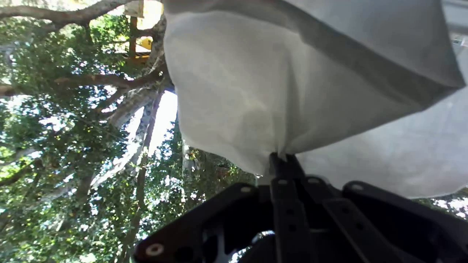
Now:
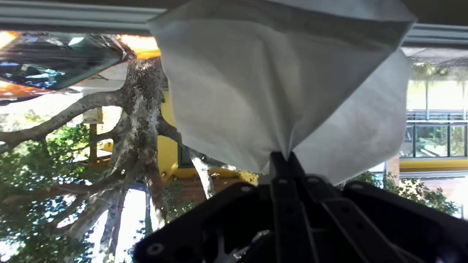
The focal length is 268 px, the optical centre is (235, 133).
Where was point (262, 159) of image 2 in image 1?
moved
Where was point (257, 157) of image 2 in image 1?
moved
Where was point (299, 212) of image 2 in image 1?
on the gripper
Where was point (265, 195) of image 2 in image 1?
on the gripper
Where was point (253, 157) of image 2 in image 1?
moved
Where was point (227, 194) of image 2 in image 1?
on the gripper
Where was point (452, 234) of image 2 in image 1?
on the gripper
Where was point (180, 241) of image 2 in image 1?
on the gripper
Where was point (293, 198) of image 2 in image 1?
on the gripper
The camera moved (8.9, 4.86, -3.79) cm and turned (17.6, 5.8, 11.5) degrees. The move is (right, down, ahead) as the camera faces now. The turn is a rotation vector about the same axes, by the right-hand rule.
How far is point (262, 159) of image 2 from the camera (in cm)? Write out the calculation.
Same point in image 1: it moved, so can't triangulate
Estimated depth ≈ 17.2 cm
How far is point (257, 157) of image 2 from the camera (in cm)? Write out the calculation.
Same point in image 1: it moved, so can't triangulate
Estimated depth ≈ 17.4 cm
